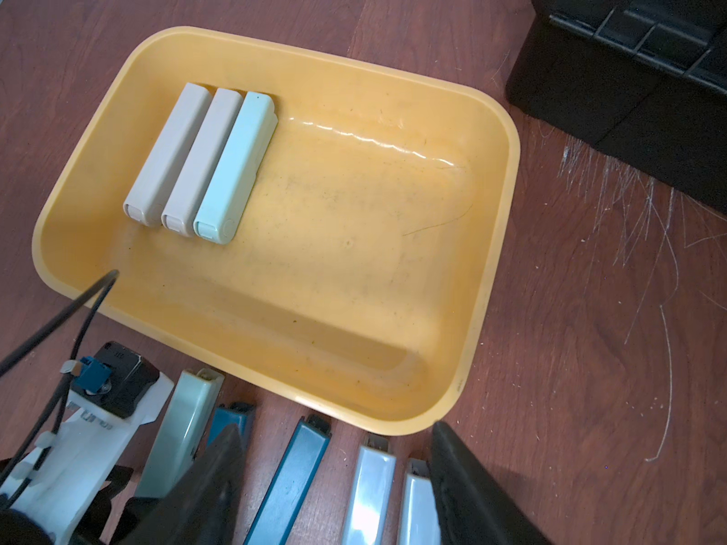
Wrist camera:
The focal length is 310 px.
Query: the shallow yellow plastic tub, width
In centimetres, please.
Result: 25.4 cm
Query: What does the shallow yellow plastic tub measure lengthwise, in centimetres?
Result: 35.6 cm
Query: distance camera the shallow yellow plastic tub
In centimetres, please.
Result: 27.8 cm
